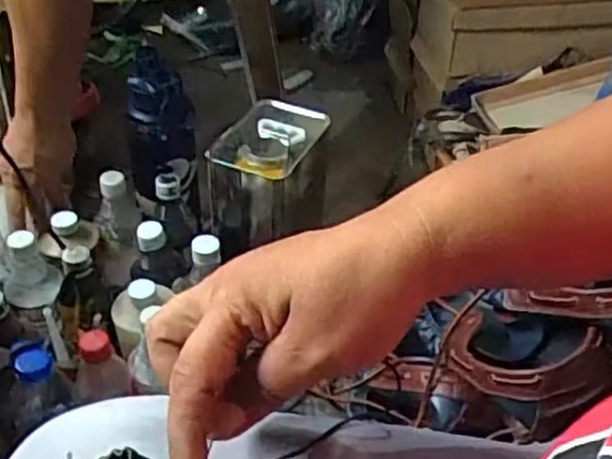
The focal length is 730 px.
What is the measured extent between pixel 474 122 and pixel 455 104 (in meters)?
0.05

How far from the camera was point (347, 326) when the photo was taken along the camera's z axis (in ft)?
0.89

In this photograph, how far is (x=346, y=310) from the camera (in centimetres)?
27.0

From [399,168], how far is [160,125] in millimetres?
381

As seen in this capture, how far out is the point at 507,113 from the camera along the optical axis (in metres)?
1.07

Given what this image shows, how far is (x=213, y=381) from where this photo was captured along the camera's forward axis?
0.27 metres

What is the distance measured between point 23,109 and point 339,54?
0.79 m

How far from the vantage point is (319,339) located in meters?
0.27

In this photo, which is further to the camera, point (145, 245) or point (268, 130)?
point (268, 130)

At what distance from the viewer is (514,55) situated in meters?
1.07

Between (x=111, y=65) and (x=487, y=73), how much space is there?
2.543ft

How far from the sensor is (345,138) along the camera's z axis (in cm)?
123.3

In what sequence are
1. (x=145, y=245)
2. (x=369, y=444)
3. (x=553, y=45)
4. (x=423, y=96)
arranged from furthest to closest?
(x=423, y=96) → (x=553, y=45) → (x=145, y=245) → (x=369, y=444)

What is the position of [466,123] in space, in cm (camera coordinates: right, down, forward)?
(23.6, -15.6, 106.4)

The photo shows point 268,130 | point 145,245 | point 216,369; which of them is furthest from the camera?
point 268,130

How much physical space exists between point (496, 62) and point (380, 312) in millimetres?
879

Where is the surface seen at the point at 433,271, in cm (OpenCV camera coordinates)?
(5.0, 1.6, 28.2)

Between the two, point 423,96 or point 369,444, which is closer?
point 369,444

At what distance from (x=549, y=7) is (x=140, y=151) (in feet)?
2.00

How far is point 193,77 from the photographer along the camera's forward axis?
1.48 metres

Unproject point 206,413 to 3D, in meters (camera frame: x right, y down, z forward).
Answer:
(-0.037, 0.069, 0.273)

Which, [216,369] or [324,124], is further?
[324,124]

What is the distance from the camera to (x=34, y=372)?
0.65 metres
